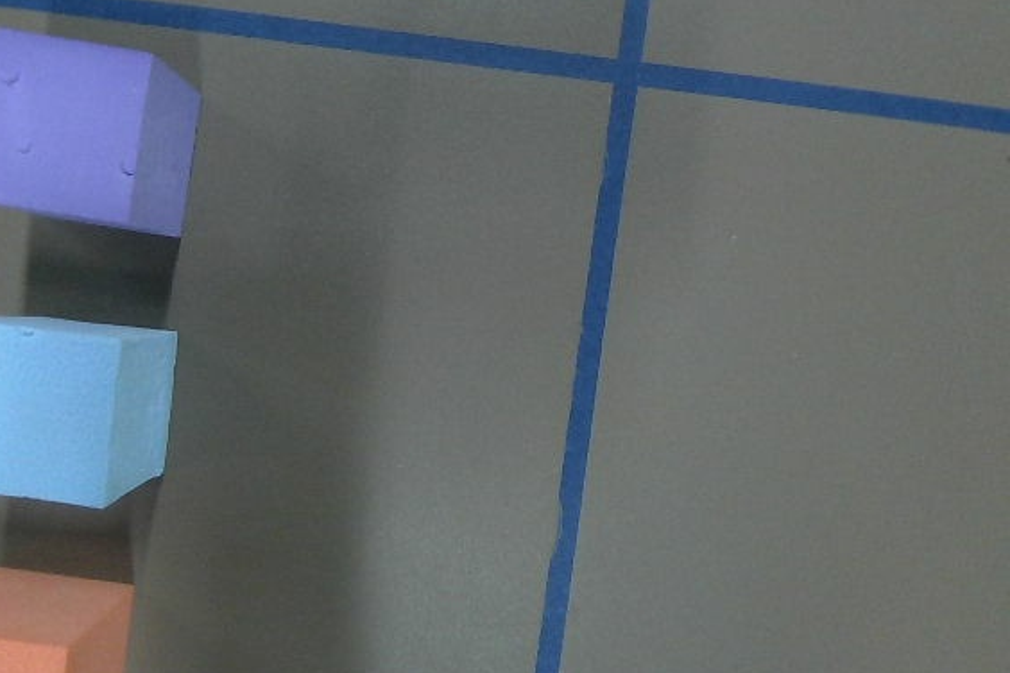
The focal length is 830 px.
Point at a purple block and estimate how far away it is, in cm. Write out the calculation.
Position in the image: (81, 127)
Edges: (66, 217), (95, 45)
Apparent size = √((95 - 66)² + (217 - 45)²) = 174 px
Physical size ≈ 5.9 cm
Depth = focal length · physical size / apparent size = 830 · 5.9 / 174 = 28.1 cm
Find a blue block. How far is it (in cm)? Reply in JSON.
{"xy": [56, 403], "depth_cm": 28.0}
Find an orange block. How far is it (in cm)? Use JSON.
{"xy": [9, 664], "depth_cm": 27.8}
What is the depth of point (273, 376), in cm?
34.8
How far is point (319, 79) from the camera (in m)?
0.34
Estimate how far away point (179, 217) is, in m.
0.34
